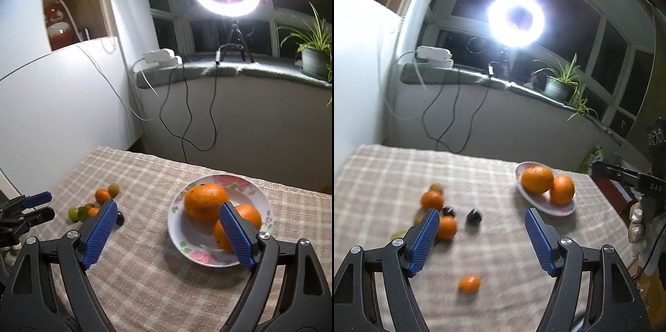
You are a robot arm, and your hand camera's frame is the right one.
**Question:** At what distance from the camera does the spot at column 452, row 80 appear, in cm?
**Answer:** 50.0 cm

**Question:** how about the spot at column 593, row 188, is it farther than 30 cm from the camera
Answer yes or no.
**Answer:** Yes

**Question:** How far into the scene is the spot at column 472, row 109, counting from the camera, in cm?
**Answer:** 59.2 cm

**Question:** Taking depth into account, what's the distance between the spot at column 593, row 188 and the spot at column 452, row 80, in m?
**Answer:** 0.667 m

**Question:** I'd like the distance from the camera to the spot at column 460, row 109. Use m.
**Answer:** 0.574 m

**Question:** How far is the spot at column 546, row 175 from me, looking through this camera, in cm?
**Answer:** 32.5 cm

